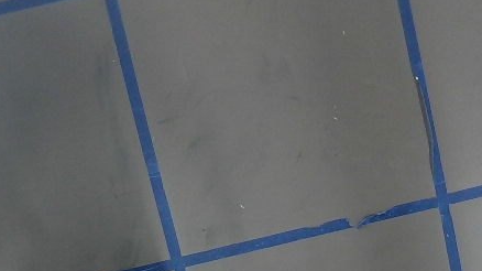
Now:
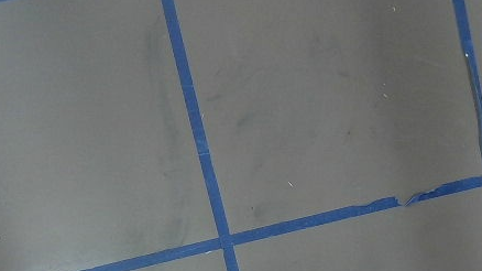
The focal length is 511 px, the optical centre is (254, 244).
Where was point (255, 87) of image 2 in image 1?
[206, 110]
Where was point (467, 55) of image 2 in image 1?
[417, 79]
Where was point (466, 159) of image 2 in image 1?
[417, 181]
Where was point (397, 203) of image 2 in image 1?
[349, 225]
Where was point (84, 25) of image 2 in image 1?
[34, 50]
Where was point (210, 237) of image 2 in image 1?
[162, 259]
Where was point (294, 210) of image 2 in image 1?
[246, 232]
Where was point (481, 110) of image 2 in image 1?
[431, 133]
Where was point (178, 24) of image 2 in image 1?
[128, 48]
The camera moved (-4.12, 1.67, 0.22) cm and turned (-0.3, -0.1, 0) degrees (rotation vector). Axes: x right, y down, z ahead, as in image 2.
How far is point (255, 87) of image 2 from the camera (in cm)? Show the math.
In image 1: (206, 110)
Lens distortion: small
With the camera's turn undone = (206, 110) rotated by (0.3, 0.1, 0) degrees = (207, 107)
Parallax in x = 207 - 255 = -48 px
Pixels from centre = 207 - 254 = -47 px
Depth = (focal length * move right - pixels from centre * move ahead) / parallax = (511 * (-4.12) - (-47) * 0.22) / (-48) = (-2105.32 - (-10.34)) / (-48) = -2094.98 / (-48) = 43.6 cm
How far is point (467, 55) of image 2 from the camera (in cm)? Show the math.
In image 1: (417, 79)
Lens distortion: small
With the camera's turn undone = (417, 79) rotated by (0.3, 0.1, 0) degrees = (418, 76)
Parallax in x = 418 - 467 = -49 px
Pixels from centre = 418 - 254 = 164 px
Depth = (focal length * move right - pixels from centre * move ahead) / parallax = (511 * (-4.12) - 164 * 0.22) / (-49) = (-2105.32 - 36.08) / (-49) = -2141.4 / (-49) = 43.7 cm
